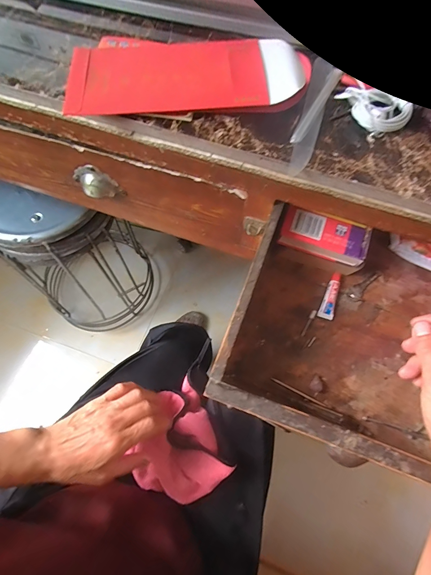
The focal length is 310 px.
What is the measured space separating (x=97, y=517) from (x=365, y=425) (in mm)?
324

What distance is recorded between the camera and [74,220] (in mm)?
615

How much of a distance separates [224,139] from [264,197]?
0.336 ft

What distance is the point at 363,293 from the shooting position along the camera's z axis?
41.0 cm

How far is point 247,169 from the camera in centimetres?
26.0

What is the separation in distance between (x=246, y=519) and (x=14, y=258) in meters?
0.661

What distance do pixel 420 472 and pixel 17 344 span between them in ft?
4.193

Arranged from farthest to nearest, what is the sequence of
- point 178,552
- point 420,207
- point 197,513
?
point 197,513 > point 178,552 > point 420,207

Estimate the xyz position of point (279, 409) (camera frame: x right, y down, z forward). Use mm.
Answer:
(60, 116, 291)

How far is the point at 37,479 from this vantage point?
32.0cm

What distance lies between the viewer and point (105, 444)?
0.339 m

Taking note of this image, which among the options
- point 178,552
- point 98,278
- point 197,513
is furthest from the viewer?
point 98,278

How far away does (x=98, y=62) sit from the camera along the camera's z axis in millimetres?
274

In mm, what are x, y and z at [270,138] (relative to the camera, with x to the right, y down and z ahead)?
(46, -123, 254)

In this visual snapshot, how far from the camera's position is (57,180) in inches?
17.31

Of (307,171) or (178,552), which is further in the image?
(178,552)

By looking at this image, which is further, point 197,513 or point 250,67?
point 197,513

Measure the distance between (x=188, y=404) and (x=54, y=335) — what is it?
0.912 metres

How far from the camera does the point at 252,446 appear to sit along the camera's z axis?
477 millimetres

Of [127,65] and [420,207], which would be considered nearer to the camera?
[420,207]

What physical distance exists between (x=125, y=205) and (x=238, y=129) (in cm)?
23.5

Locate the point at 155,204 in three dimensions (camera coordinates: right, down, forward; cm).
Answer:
(-8.3, -11.4, 42.0)

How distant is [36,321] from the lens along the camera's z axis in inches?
45.76
